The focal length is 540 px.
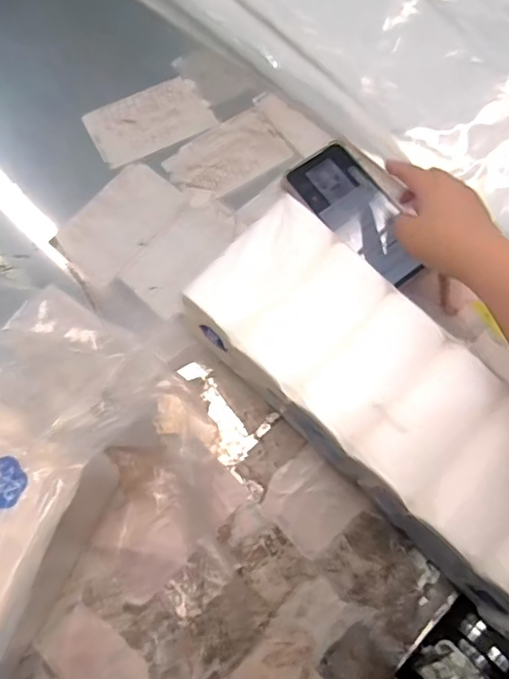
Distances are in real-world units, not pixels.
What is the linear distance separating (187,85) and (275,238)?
0.247 m

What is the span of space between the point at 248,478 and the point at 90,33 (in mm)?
503

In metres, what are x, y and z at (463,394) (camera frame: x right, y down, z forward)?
(0.160, 0.042, 0.416)

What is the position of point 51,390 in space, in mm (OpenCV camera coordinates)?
(-174, 44, 467)

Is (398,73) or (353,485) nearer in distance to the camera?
(353,485)

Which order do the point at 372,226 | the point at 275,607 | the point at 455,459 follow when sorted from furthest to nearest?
the point at 372,226
the point at 275,607
the point at 455,459

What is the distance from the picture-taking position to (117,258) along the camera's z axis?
52.8 centimetres

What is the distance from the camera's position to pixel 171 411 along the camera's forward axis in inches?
19.44

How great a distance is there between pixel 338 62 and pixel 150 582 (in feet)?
1.802

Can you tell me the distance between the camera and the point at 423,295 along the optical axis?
21.21 inches

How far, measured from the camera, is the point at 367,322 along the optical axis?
0.440 m

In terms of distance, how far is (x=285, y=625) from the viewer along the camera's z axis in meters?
0.455

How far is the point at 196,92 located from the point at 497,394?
42.7 cm

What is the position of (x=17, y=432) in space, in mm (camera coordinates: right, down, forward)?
(-158, 62, 362)

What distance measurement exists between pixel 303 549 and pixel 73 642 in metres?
0.200

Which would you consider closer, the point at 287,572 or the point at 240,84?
the point at 287,572

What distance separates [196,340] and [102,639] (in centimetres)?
25.9

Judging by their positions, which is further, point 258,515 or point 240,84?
point 240,84

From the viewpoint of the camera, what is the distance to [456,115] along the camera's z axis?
0.563 metres

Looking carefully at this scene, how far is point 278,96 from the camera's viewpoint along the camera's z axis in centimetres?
58.7

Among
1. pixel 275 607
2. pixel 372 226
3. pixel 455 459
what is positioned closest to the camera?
pixel 455 459

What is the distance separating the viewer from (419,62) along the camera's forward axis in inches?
23.33

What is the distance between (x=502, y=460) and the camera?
40.3 centimetres
